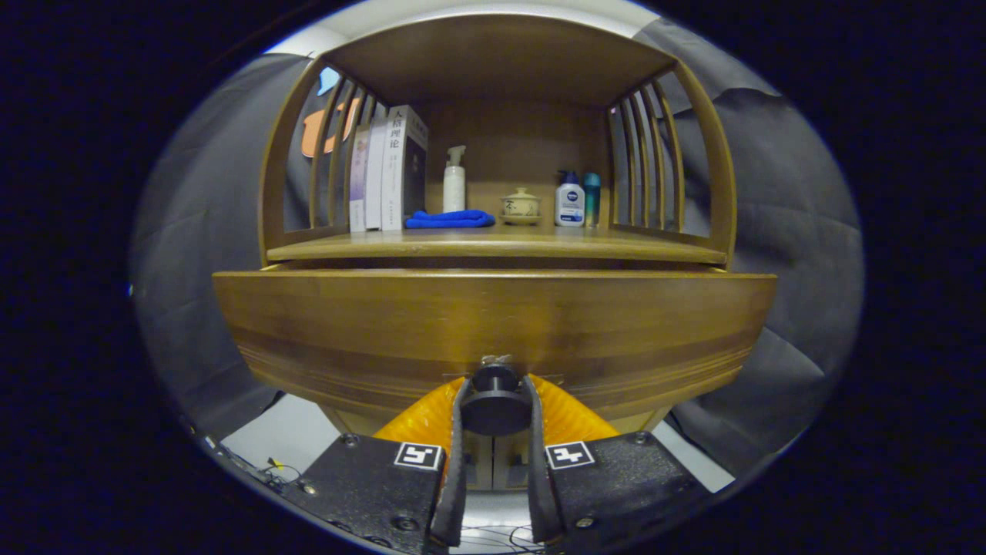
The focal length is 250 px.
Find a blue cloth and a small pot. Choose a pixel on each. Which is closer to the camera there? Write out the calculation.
Blue cloth: pixel (464, 218), depth ≈ 38.9 cm
Small pot: pixel (521, 205), depth ≈ 44.0 cm
Compare the depths: 38.9 < 44.0
Closer: blue cloth
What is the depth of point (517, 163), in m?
0.483
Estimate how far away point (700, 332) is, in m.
0.147
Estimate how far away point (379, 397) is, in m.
0.152
